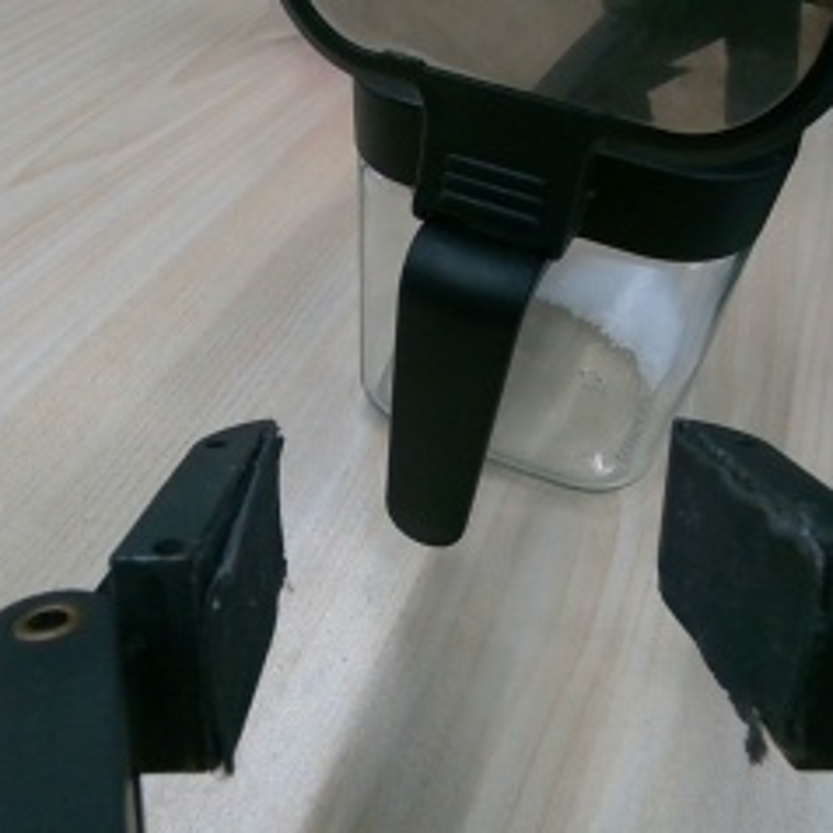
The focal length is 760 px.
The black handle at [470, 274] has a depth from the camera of eleven centimetres.
